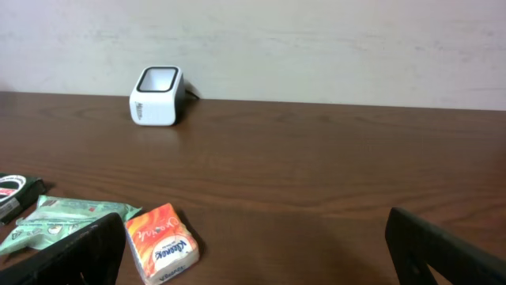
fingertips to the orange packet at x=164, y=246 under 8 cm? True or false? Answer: False.
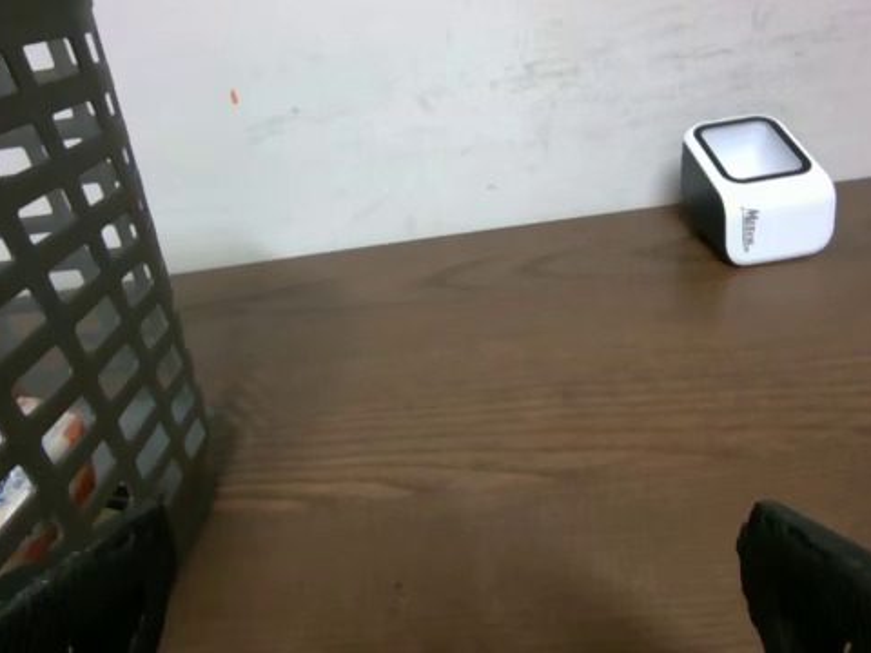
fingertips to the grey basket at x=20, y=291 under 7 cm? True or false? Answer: False.
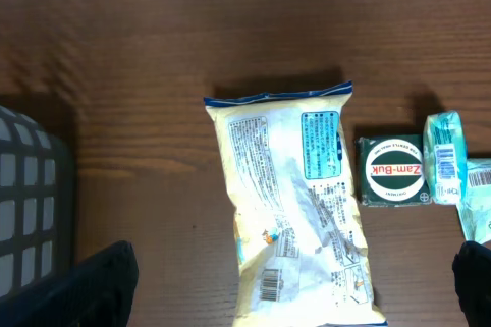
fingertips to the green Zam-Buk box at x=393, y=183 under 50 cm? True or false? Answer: True.
